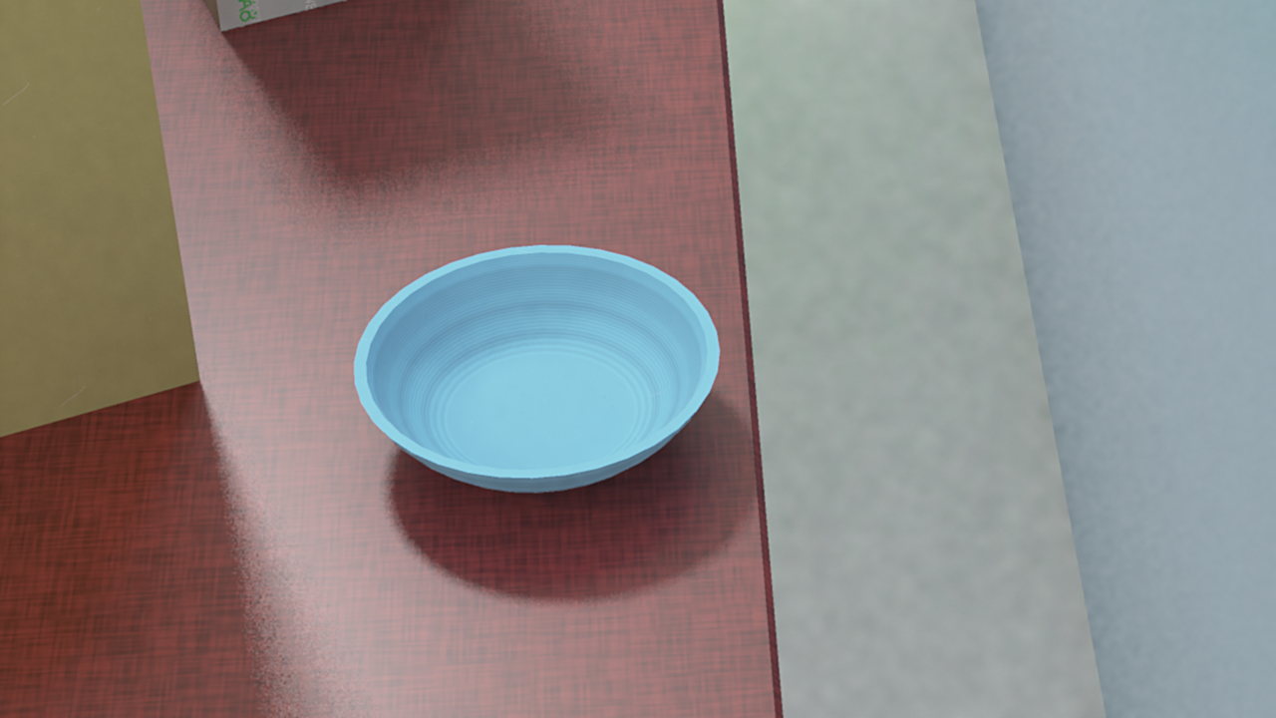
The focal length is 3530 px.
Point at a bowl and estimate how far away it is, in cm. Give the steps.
Location: (536, 366)
Opposite edges: (356, 385), (718, 352)
Size in pixels = sqrt((718 - 356)^2 + (385 - 352)^2) = 364 px
Actual size ≈ 9.1 cm
Distance = focal length * actual size / size in pixels = 3530 * 9.1 / 364 = 88.2 cm
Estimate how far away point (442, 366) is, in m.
0.915
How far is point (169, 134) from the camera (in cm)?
101.3
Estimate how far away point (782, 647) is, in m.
1.836
